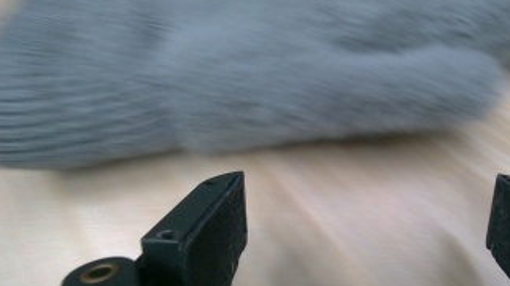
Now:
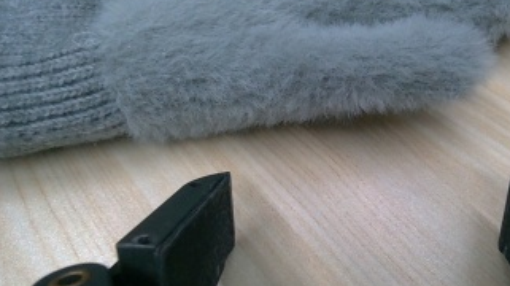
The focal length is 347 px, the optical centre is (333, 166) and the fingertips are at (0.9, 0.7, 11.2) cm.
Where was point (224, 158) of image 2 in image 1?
[265, 169]
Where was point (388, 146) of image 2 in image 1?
[410, 161]
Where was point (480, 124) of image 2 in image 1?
[496, 141]
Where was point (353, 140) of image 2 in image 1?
[378, 155]
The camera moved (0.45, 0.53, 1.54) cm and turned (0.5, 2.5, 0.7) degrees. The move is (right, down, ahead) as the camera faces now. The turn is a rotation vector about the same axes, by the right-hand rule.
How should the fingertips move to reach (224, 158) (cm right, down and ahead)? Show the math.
In image 1: (265, 169)
Lens distortion: small
Corrected for the turn = (265, 169) rotated by (-0.5, -2.5, -0.7) degrees = (249, 173)
Shift in x = 249 − 224 = 25 px
Pixels from centre = 249 − 333 = -84 px
Depth = (focal length × move right − pixels from centre × move ahead) ÷ shift = (347 × 0.45 − (-84) × 1.54) ÷ 25 = (156.15 − (-129.36)) ÷ 25 = 285.51 ÷ 25 = 11.4 cm
Right of the camera = (x − centre x) × depth ÷ focal length = (224 − 333) × 11.4 ÷ 347 = -3.6 cm
Down from the camera = (y − centre y) × depth ÷ focal length = (158 − 166) × 11.4 ÷ 347 = -0.3 cm
From the fingertips = (right, down, depth) − fingertips = (-3.6, -0.3, 11.4) − (0.9, 0.7, 11.2) = (-4.5, -1.0, 0.2) cm
Is that point where the fingertips would close? maybe
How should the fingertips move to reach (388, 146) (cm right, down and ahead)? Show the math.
In image 1: (410, 161)
Lens distortion: small
Corrected for the turn = (410, 161) rotated by (-0.5, -2.5, -0.7) degrees = (394, 163)
Shift in y = 163 − 146 = 17 px
Pixels from centre = 163 − 166 = -3 px
Depth = (focal length × move down − pixels from centre × move ahead) ÷ shift = (347 × 0.53 − (-3) × 1.54) ÷ 17 = (183.91 − (-4.62)) ÷ 17 = 188.53 ÷ 17 = 11.1 cm
Right of the camera = (x − centre x) × depth ÷ focal length = (388 − 333) × 11.1 ÷ 347 = 1.8 cm
Down from the camera = (y − centre y) × depth ÷ focal length = (146 − 166) × 11.1 ÷ 347 = -0.6 cm
From the fingertips = (right, down, depth) − fingertips = (1.8, -0.6, 11.1) − (0.9, 0.7, 11.2) = (0.9, -1.3, -0.1) cm
Is that point where the fingertips would close? maybe
